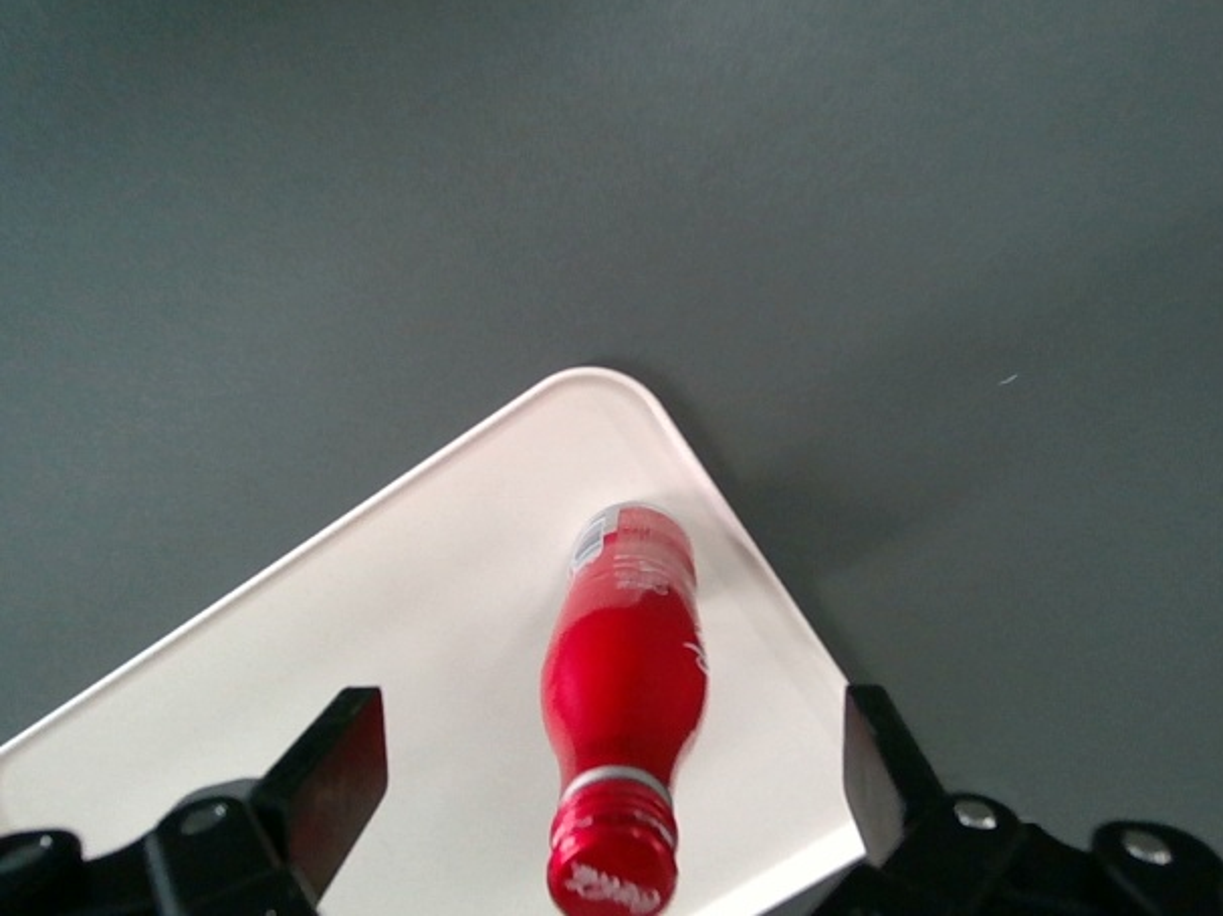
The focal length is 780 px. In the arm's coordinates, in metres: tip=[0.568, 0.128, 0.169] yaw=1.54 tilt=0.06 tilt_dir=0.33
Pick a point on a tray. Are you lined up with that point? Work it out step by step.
Tray: pixel (428, 594)
Going straight down, the gripper lands at: (625, 479)
Offset right in the image ≈ -0.089 m
Offset up in the image ≈ -0.050 m
Image right, in the arm's axes = (cos(yaw), sin(yaw)) = (cos(1.54), sin(1.54)) = (0.031, 1.000)
Image up, in the arm's axes = (-sin(yaw), cos(yaw)) = (-1.000, 0.031)
Move = offset right × image right + offset up × image up = -0.089 × (0.031, 1.000) + (-0.050) × (-1.000, 0.031) = (0.047, -0.091) m
Goal = tip + move = (0.568, 0.128) + (0.047, -0.091) = (0.615, 0.037) m
Distance to move = √(0.047² + (-0.091)²) = 0.102 m
Lined up (within 0.02 m)? 0.102 ≥ 0.02, so no
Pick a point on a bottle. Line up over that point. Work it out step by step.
Bottle: pixel (626, 674)
Going straight down, the gripper lands at: (625, 479)
Offset right in the image ≈ 0.002 m
Offset up in the image ≈ -0.023 m
Image right, in the arm's axes = (cos(yaw), sin(yaw)) = (cos(1.54), sin(1.54)) = (0.031, 1.000)
Image up, in the arm's axes = (-sin(yaw), cos(yaw)) = (-1.000, 0.031)
Move = offset right × image right + offset up × image up = 0.002 × (0.031, 1.000) + (-0.023) × (-1.000, 0.031) = (0.023, 0.001) m
Goal = tip + move = (0.568, 0.128) + (0.023, 0.001) = (0.591, 0.129) m
Distance to move = √(0.023² + 0.001²) = 0.023 m
Already lined up (within 0.02 m)? 0.023 ≥ 0.02, so no
